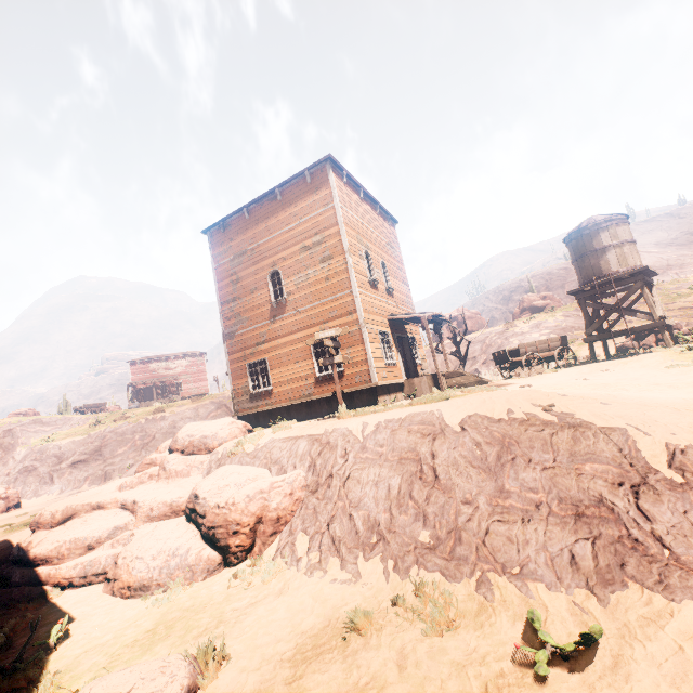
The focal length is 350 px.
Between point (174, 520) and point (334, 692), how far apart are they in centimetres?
663

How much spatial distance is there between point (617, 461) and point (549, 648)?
2.81 meters

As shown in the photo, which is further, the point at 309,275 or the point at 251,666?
the point at 309,275

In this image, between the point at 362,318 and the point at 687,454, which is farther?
the point at 362,318

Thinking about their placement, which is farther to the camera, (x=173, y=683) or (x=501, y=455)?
(x=501, y=455)

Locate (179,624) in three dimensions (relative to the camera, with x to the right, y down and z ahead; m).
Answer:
(-2.66, 4.41, 5.51)

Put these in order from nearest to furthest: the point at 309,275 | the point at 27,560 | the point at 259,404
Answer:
the point at 27,560 → the point at 309,275 → the point at 259,404

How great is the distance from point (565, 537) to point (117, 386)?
8907 cm

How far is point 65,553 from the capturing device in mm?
8289

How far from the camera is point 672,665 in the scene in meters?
3.13

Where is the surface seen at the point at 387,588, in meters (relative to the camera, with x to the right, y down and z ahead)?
(0.62, 3.67, 5.25)

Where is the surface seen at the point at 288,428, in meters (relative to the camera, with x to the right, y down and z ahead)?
(-1.86, 2.62, 11.10)

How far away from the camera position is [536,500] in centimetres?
512

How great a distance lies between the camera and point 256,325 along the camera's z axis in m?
17.1

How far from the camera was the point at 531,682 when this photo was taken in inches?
128

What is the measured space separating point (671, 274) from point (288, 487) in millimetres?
63477

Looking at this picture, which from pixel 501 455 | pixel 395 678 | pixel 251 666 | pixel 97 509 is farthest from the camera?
pixel 97 509

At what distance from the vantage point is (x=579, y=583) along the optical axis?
163 inches

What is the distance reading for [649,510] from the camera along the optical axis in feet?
14.4

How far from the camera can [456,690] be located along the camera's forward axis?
3.33 m

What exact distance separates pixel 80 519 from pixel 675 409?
13.9 meters

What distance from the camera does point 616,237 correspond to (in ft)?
50.2

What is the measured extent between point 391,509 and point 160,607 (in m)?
4.44
